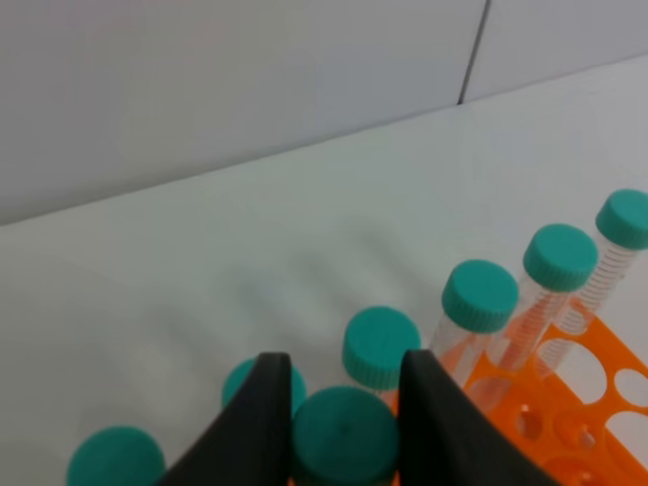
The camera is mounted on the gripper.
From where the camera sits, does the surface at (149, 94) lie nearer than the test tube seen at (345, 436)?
No
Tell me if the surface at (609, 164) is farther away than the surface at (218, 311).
Yes
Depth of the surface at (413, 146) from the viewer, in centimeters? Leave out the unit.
44.0
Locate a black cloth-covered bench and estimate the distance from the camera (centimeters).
Not in the image
